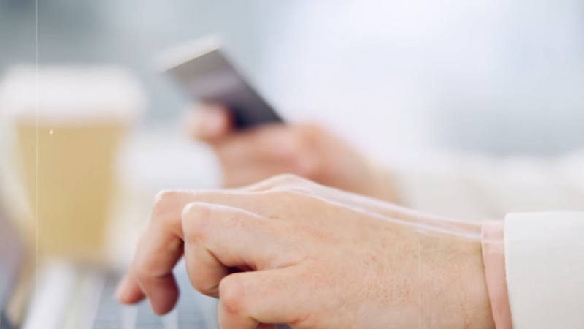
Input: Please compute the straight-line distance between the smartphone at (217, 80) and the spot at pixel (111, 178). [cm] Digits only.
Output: 9.6
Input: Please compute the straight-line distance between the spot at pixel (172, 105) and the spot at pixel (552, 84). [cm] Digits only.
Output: 25.8
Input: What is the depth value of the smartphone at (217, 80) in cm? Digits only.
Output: 51.7
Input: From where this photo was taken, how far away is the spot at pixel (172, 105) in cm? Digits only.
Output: 60.0
